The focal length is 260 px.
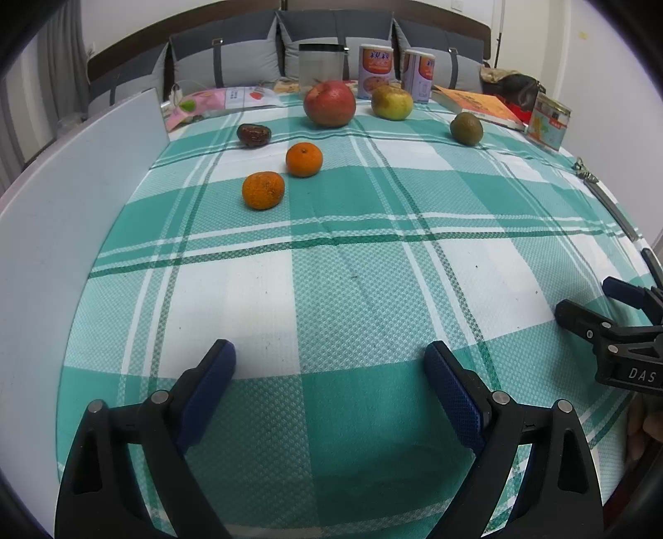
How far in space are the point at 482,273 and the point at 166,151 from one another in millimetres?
398

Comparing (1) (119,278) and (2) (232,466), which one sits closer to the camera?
(2) (232,466)

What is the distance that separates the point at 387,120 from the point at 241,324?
1.149ft

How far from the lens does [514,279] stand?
14.1cm

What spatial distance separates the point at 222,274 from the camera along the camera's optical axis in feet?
0.473

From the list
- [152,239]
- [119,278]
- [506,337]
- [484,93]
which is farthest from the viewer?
[484,93]

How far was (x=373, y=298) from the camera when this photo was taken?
0.133 meters

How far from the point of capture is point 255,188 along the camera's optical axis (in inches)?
6.61

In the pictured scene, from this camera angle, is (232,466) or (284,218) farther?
(284,218)

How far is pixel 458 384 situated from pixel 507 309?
0.081m

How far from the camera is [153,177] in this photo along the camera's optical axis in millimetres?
232

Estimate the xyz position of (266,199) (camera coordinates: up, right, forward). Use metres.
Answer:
(0.053, -0.044, 0.172)

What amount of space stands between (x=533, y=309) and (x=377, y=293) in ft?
0.354

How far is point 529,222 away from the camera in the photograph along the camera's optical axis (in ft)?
0.597

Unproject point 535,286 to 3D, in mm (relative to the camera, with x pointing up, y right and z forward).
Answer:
(-8, 147, 137)

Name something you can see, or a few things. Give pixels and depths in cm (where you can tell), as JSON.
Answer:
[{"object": "dark brown fruit", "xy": [254, 135], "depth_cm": 24.1}, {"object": "yellow-green apple", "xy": [392, 102], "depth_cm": 29.6}, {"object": "red apple", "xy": [330, 103], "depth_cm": 25.3}, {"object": "counter", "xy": [352, 290], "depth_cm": 13.7}, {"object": "clear container", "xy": [321, 66]}, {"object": "orange book", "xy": [480, 105], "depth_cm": 40.8}]

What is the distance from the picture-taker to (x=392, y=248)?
156 millimetres

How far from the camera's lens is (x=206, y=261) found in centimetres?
15.1
